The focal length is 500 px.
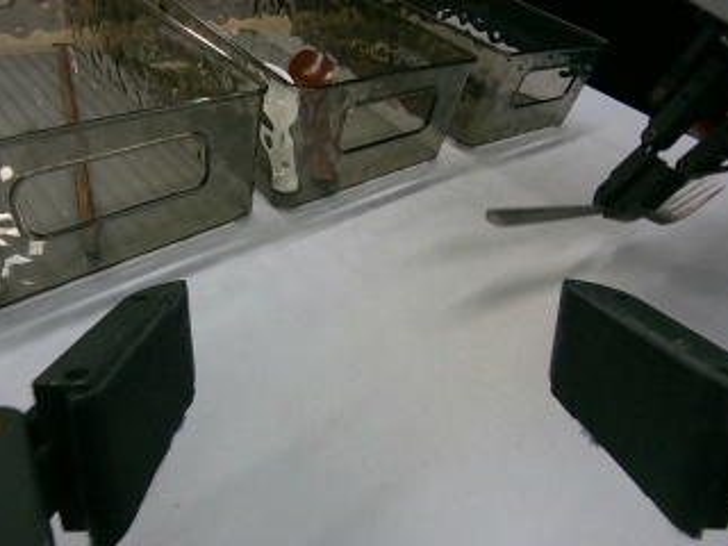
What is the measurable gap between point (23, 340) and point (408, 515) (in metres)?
0.168

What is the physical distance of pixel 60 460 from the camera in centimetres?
6.1

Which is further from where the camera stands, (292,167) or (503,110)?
(503,110)

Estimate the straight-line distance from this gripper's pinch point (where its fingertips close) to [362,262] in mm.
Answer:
163

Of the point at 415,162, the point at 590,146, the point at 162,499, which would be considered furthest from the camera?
the point at 590,146

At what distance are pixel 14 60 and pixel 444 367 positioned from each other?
375mm

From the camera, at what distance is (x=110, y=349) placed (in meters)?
0.068

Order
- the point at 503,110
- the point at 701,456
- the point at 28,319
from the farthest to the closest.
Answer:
the point at 503,110, the point at 28,319, the point at 701,456

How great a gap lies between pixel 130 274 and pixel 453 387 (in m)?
0.162

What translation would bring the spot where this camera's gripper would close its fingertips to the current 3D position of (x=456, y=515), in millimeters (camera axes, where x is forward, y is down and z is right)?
(72, 83, 32)

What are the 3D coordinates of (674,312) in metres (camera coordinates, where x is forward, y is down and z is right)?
(0.308, 0.024, 0.187)

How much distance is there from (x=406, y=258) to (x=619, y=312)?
0.203 meters

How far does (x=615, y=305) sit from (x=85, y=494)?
0.287ft

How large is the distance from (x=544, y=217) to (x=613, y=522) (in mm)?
197

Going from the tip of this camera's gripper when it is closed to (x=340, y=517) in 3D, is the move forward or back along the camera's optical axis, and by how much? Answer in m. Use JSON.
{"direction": "forward", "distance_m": 0.061}

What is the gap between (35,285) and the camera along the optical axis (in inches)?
7.93

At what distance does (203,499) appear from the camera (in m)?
0.168

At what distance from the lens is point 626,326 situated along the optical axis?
0.082m

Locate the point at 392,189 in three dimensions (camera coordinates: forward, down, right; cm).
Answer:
(33.6, -5.6, 1.9)

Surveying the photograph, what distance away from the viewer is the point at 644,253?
1.142 feet

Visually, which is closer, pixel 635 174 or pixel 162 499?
pixel 162 499

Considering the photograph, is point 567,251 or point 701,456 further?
point 567,251

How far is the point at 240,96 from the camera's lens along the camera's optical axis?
22.1cm

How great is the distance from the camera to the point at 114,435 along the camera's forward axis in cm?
6.3

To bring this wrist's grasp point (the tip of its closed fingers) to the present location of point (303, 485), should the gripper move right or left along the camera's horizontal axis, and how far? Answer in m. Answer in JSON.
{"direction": "left", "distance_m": 0.025}

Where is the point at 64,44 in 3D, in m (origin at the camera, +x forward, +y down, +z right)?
(0.376, -0.182, -0.238)

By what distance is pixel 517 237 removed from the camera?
328 millimetres
